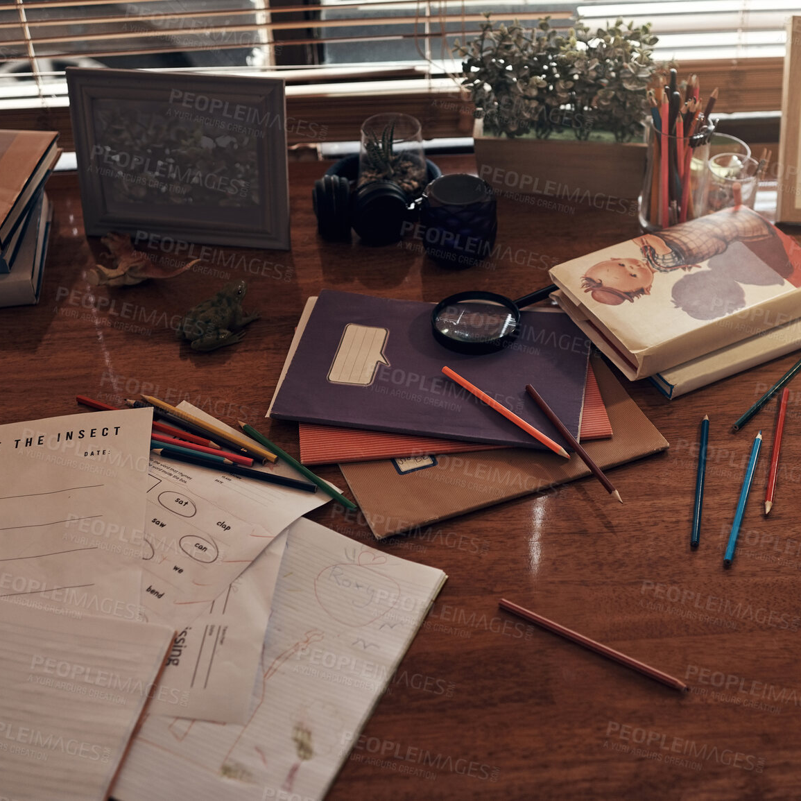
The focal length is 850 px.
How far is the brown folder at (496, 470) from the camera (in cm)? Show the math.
Edge pixels: (364, 518), (636, 402)
Real span across the line of sight ≈ 32.5 cm
Apparent span = √((636 − 364)² + (518 − 402)²) = 296 px
Distance from the camera = focal length × real span / apparent span = 850 × 32.5 / 296 = 93.3 cm
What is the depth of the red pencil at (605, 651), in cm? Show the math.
Edge pixels: (499, 601), (687, 689)
Real span across the line of sight ≈ 19.3 cm
Apparent span = √((687 − 499)² + (689 − 601)²) = 208 px
Distance from the camera = focal length × real span / apparent span = 850 × 19.3 / 208 = 78.9 cm
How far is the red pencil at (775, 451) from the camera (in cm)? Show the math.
Edge pixels: (785, 387), (767, 514)
Real span across the line of sight ≈ 14.5 cm
Apparent span = √((785 − 767)² + (514 − 387)²) = 128 px
Distance from the camera = focal length × real span / apparent span = 850 × 14.5 / 128 = 96.3 cm
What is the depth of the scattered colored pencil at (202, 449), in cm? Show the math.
Edge pixels: (152, 434), (253, 463)
Real span across the line of sight ≈ 11.7 cm
Apparent span = √((253 − 152)² + (463 − 434)²) = 105 px
Distance from the camera = focal length × real span / apparent span = 850 × 11.7 / 105 = 94.7 cm
